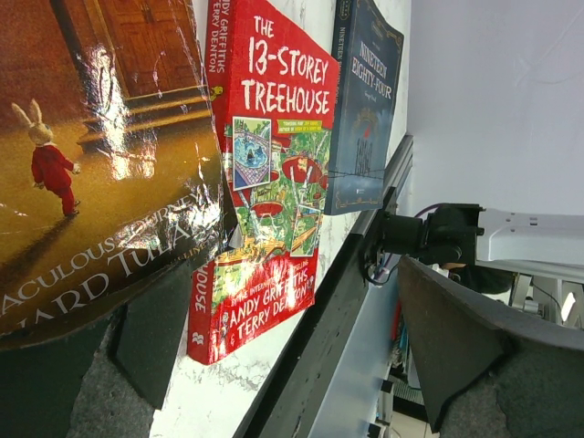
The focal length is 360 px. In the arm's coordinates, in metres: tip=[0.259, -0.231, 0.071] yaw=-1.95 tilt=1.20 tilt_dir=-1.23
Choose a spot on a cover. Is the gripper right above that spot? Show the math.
Cover: pixel (112, 195)
Where the gripper would land: (228, 253)
Error right in the image ~ -0.050 m
Error up in the image ~ 0.034 m
Image right, in the arm's axes = (cos(yaw), sin(yaw)) = (cos(-1.95), sin(-1.95)) = (-0.370, -0.929)
Image up, in the arm's axes = (-sin(yaw), cos(yaw)) = (0.929, -0.370)
Move = error right * image right + error up * image up = -0.050 * (-0.370, -0.929) + 0.034 * (0.929, -0.370) = (0.050, 0.034) m
Goal = tip + move = (0.259, -0.231) + (0.050, 0.034) = (0.309, -0.197) m
Length of the move = sqrt(0.050**2 + 0.034**2) = 0.060 m
Lined up (within 0.02 m)? 0.060 >= 0.02, so no
